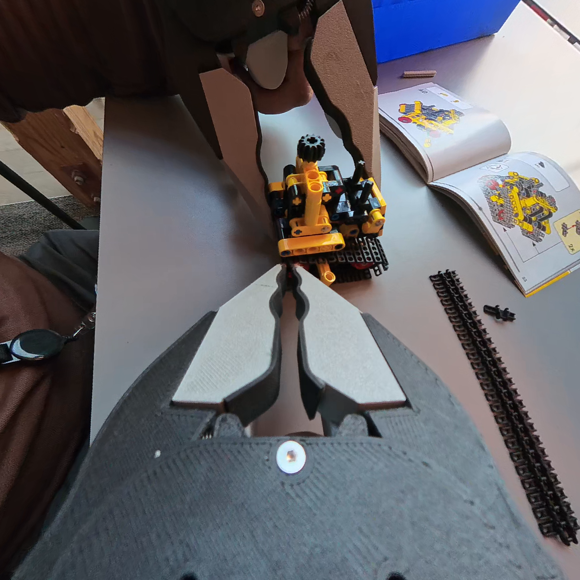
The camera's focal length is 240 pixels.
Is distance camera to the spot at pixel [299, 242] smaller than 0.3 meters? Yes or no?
Yes

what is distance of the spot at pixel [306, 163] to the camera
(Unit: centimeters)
~12.1 centimeters

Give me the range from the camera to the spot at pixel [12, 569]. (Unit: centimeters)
~19.5 centimeters

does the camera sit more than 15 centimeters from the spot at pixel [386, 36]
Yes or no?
Yes

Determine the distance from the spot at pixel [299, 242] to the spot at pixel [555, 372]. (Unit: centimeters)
~19.1 centimeters

